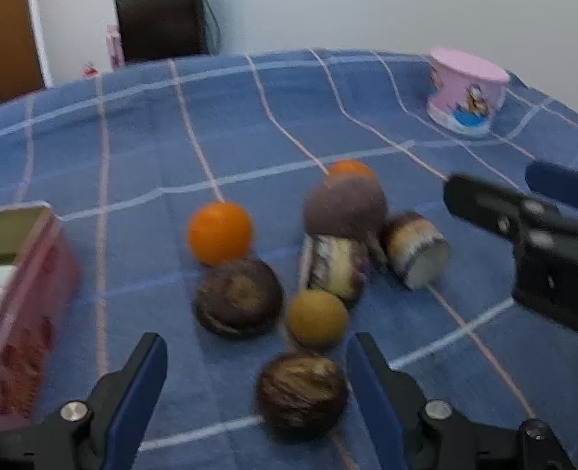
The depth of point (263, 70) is 39 centimetres.
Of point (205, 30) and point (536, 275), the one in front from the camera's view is point (536, 275).
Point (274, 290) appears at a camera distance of 17 centimetres.
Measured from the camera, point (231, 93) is 37 centimetres away.
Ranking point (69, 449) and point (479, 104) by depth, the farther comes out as point (479, 104).
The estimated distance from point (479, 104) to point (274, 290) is 35 centimetres.
